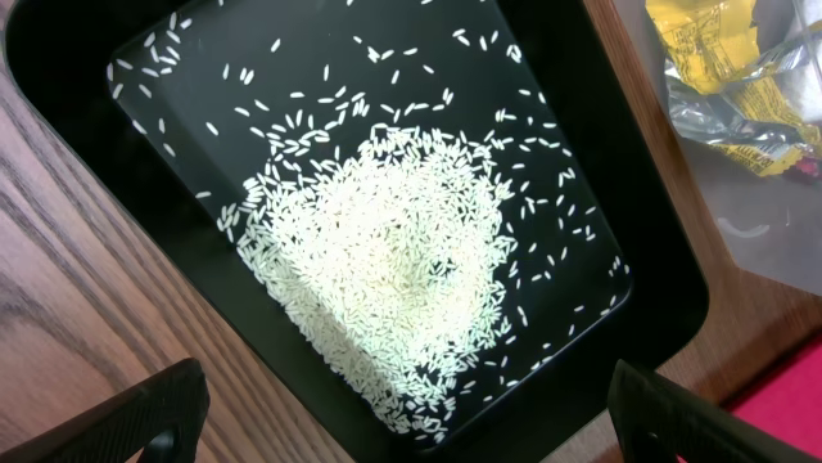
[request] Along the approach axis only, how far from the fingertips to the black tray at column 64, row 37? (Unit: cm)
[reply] 8.7 cm.
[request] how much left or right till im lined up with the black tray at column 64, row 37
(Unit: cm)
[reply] 12.0 cm left.
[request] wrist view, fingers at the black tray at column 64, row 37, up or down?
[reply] Up.
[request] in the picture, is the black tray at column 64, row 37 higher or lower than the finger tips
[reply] Higher.
